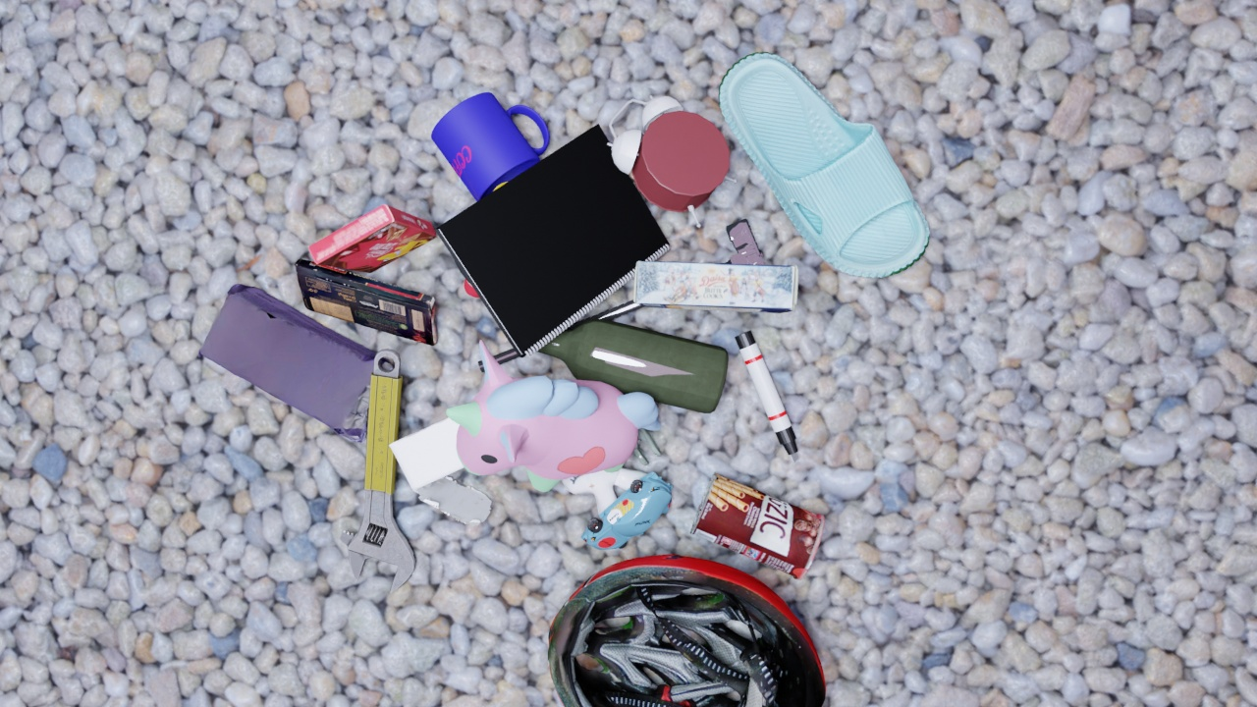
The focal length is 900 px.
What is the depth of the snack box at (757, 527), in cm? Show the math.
Edges: (703, 503), (817, 549)
Real size ~ 12.7 cm
Size in pixels = sqrt((817 - 703)**2 + (549 - 503)**2) = 123 px
Depth = focal length * real size / size in pixels = 900 * 12.7 / 123 = 92.9 cm
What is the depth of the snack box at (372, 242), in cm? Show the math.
Edges: (321, 266), (415, 216)
Real size ~ 11.0 cm
Size in pixels = sqrt((415 - 321)**2 + (266 - 216)**2) = 106 px
Depth = focal length * real size / size in pixels = 900 * 11.0 / 106 = 93.4 cm
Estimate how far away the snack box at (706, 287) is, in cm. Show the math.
Edges: (634, 284), (798, 289)
Real size ~ 15.8 cm
Size in pixels = sqrt((798 - 634)**2 + (289 - 284)**2) = 164 px
Depth = focal length * real size / size in pixels = 900 * 15.8 / 164 = 86.7 cm
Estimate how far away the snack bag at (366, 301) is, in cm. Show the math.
Edges: (298, 281), (436, 322)
Real size ~ 15.4 cm
Size in pixels = sqrt((436 - 298)**2 + (322 - 281)**2) = 144 px
Depth = focal length * real size / size in pixels = 900 * 15.4 / 144 = 96.2 cm
